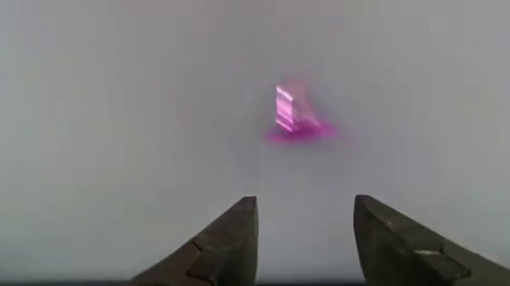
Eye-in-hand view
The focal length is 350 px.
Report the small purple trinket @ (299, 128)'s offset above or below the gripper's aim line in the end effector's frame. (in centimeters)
2.0 centimeters up
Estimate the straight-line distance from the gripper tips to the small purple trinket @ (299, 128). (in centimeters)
3.2 centimeters
